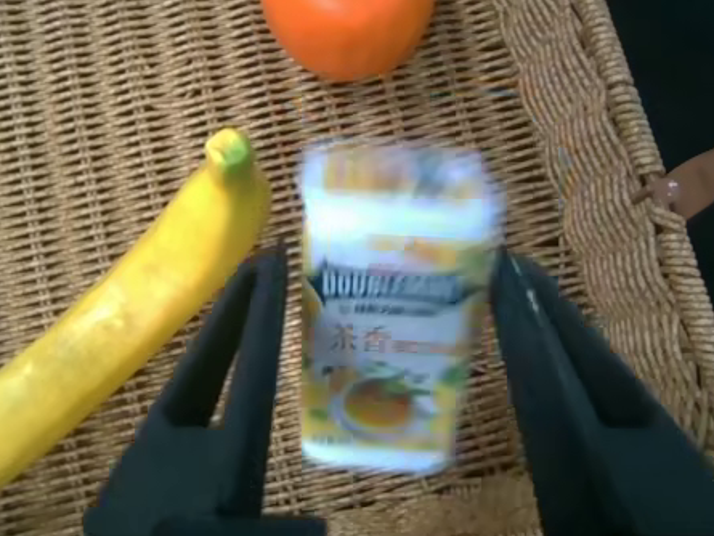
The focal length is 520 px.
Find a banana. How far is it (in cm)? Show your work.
Position in the image: (64, 395)
Edge pixels: (39, 339), (104, 401)
Apparent size = sqrt((104 - 39)^2 + (401 - 339)^2) = 90 px
True size: about 3.3 cm
Depth = focal length * true size / apparent size = 520 * 3.3 / 90 = 19.1 cm
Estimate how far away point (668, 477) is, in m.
0.079
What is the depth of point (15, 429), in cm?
18.5
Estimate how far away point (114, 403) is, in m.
0.225
